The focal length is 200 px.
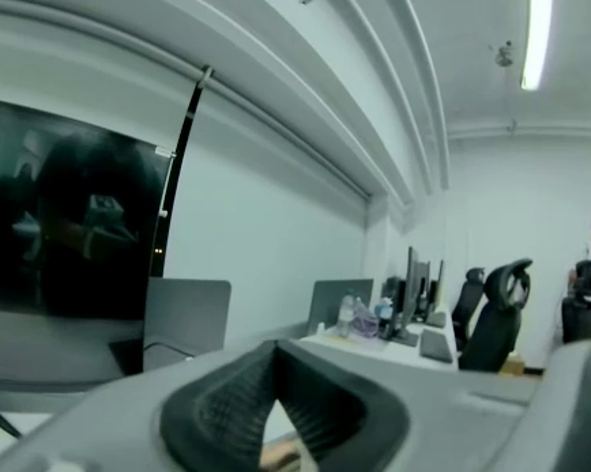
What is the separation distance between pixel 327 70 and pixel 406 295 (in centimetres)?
88.8

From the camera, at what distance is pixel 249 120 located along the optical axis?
70.0 cm

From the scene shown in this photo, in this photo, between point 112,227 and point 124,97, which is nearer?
point 112,227

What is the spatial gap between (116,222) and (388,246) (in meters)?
1.679

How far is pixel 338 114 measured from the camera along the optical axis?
3.034 feet

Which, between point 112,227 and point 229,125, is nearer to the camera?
point 112,227

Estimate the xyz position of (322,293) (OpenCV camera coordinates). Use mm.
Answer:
(104, 217, 770)

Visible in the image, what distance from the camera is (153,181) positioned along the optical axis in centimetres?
20.6

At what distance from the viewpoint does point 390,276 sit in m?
1.653

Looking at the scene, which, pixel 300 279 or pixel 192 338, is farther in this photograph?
pixel 300 279

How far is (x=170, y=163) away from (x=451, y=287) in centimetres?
240.5

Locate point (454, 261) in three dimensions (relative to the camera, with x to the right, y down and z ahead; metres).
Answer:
(1.574, 0.244, 1.813)

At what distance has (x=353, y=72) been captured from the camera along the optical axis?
32.42 inches

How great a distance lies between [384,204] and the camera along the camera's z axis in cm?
151.6

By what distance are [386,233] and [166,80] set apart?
1.551 meters

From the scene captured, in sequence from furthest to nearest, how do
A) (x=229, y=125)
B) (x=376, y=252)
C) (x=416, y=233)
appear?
(x=416, y=233) → (x=376, y=252) → (x=229, y=125)

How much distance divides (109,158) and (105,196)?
4.3 cm

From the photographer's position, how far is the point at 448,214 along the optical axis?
6.122ft

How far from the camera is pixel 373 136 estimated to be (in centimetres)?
107.9

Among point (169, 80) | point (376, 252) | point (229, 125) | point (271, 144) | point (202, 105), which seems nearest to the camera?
point (169, 80)

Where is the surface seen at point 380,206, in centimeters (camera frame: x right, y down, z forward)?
(65.0, -22.7, 153.4)

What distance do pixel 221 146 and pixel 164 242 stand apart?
36.4cm

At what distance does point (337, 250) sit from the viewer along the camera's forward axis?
49.14 inches
